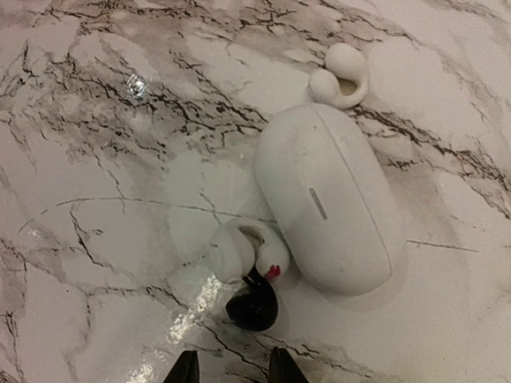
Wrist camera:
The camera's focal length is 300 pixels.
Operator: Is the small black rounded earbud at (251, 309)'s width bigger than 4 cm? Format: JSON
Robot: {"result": false}
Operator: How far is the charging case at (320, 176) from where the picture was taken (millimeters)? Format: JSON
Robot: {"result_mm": 88}
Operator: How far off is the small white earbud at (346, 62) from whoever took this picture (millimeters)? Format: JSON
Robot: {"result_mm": 102}
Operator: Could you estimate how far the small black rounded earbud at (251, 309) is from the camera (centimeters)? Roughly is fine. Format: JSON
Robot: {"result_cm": 10}
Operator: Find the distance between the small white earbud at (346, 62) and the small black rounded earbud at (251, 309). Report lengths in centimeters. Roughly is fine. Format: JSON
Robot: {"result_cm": 10}
